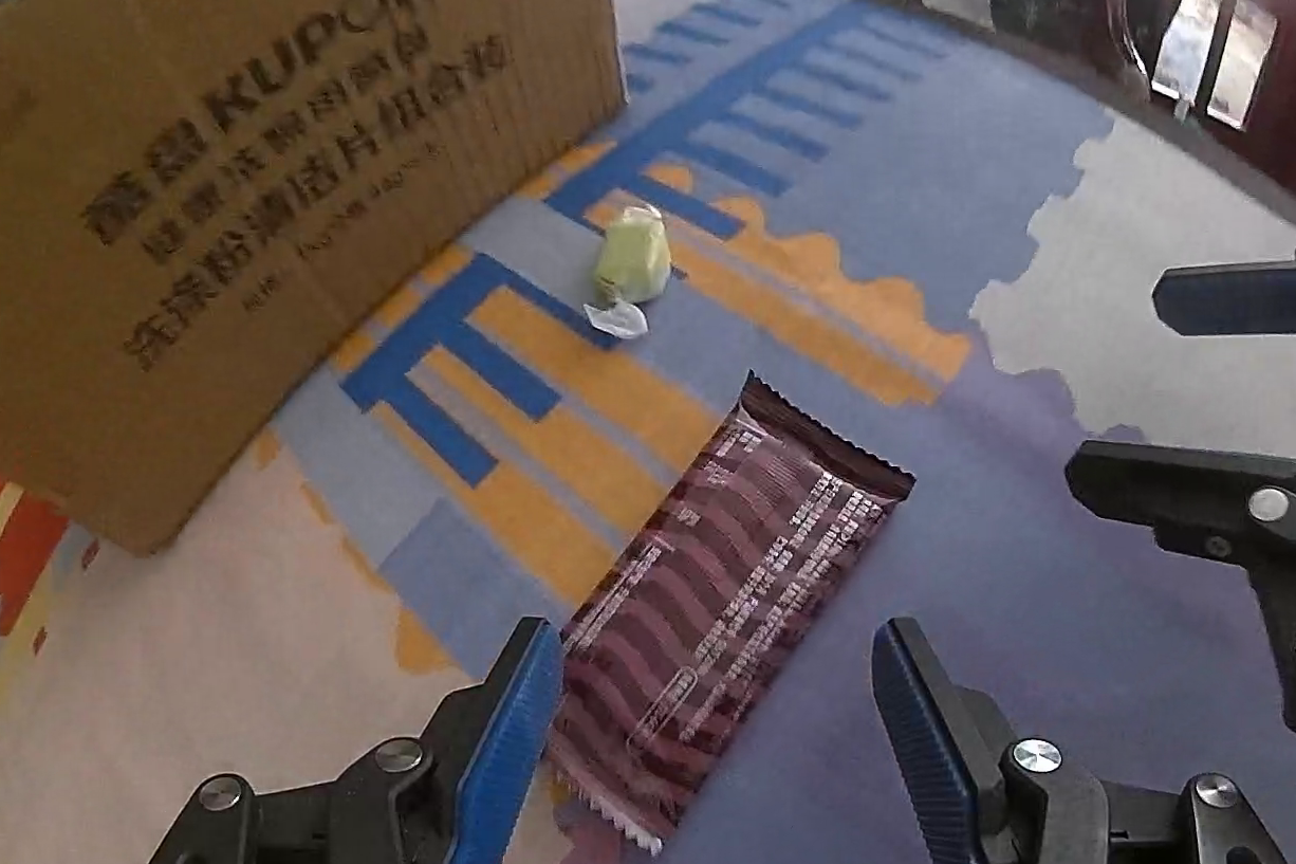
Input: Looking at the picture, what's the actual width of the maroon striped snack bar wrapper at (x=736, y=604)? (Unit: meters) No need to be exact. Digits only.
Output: 0.04
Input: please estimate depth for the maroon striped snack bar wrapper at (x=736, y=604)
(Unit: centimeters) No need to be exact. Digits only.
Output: 13
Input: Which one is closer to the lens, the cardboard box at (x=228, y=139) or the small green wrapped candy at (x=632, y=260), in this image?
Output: cardboard box
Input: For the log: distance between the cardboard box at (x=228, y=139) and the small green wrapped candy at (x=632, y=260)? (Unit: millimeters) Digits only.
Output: 111
